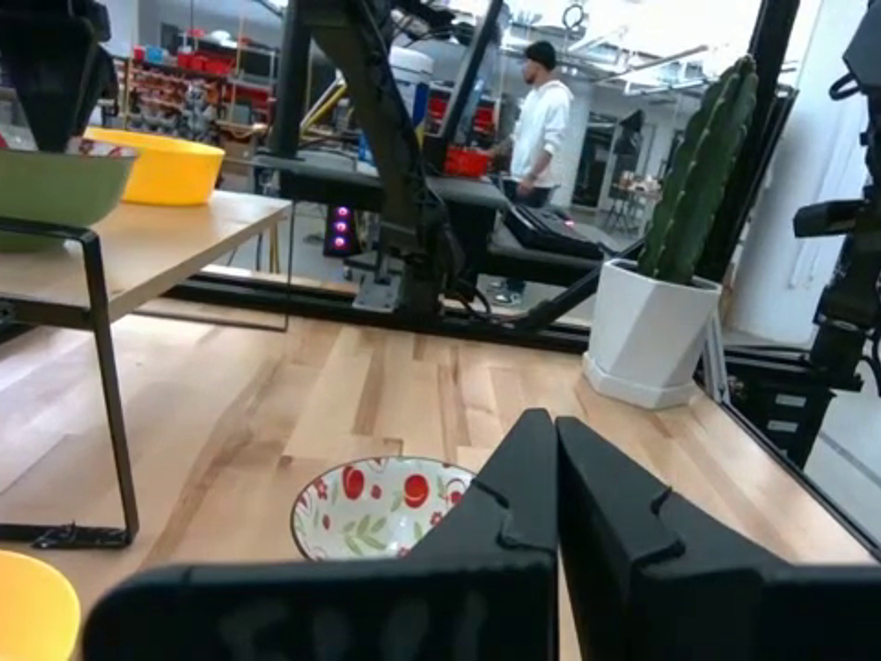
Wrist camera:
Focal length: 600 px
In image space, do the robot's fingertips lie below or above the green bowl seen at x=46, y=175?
Below.

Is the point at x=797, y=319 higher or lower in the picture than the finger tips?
Higher.

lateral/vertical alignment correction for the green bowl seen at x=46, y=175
0.257 metres to the left, 0.029 metres up.

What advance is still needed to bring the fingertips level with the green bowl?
0.227 metres.

